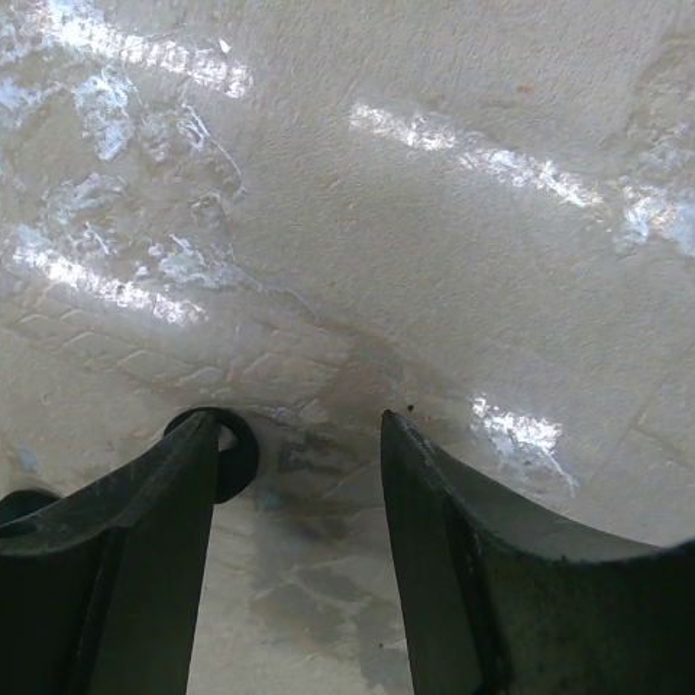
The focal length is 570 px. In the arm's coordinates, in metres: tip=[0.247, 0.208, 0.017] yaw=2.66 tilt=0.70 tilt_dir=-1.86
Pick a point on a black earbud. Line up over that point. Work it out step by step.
Black earbud: pixel (229, 452)
Spot straight below the gripper: (301, 416)
Offset right in the picture ≈ -0.020 m
Offset up in the picture ≈ -0.012 m
Picture right, in the arm's axes = (cos(yaw), sin(yaw)) = (cos(2.66), sin(2.66)) = (-0.886, 0.463)
Picture up, in the arm's axes = (-sin(yaw), cos(yaw)) = (-0.463, -0.886)
Move = offset right × picture right + offset up × picture up = -0.020 × (-0.886, 0.463) + (-0.012) × (-0.463, -0.886) = (0.023, 0.001) m
Target = tip + move = (0.247, 0.208) + (0.023, 0.001) = (0.270, 0.209) m
Length of the move = √(0.023² + 0.001²) = 0.023 m
Already lined up (within 0.02 m)? 0.023 ≥ 0.02, so no
